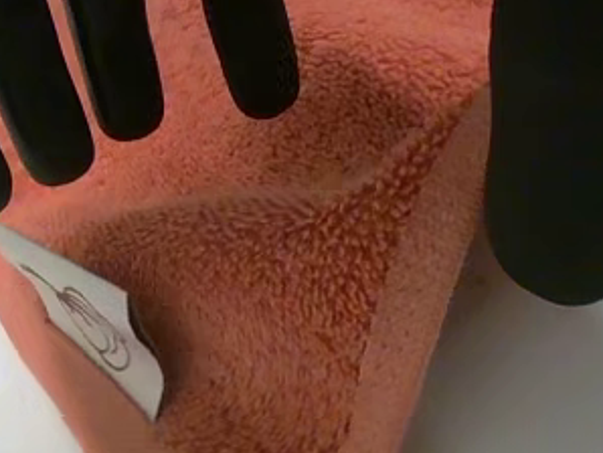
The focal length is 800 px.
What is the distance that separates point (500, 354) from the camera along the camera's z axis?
13.3 centimetres

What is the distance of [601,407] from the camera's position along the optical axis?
0.395ft

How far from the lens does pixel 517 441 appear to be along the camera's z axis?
4.82 inches

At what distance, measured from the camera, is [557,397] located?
4.89 inches

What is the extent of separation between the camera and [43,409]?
0.599 ft
